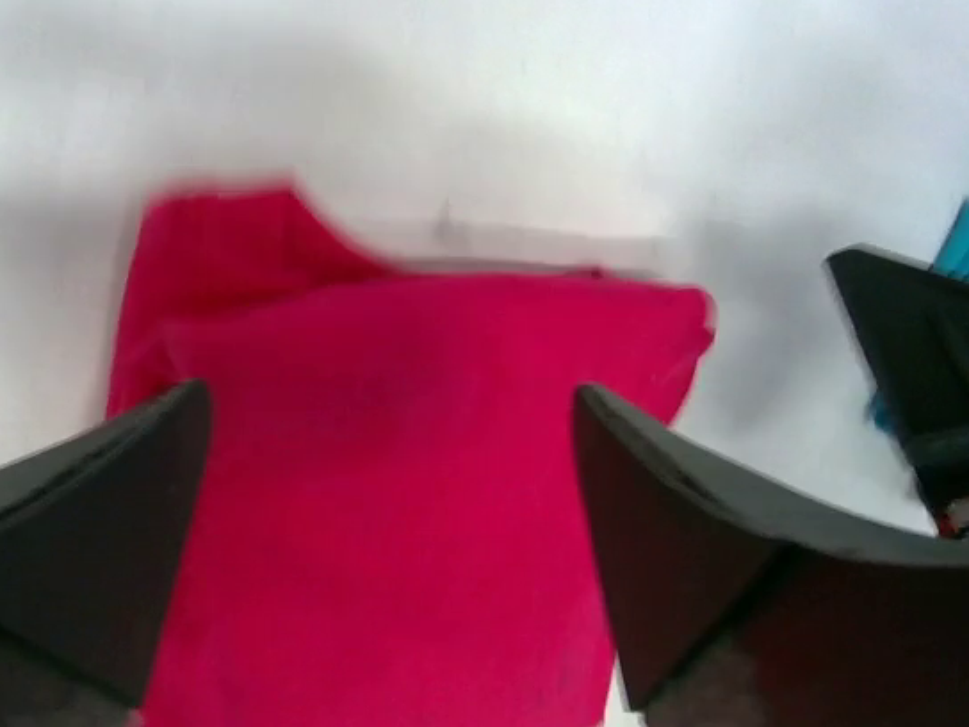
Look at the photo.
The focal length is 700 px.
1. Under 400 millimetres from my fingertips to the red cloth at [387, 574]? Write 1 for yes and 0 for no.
1
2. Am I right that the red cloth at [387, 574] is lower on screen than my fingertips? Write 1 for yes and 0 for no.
1
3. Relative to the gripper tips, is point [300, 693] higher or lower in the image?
lower
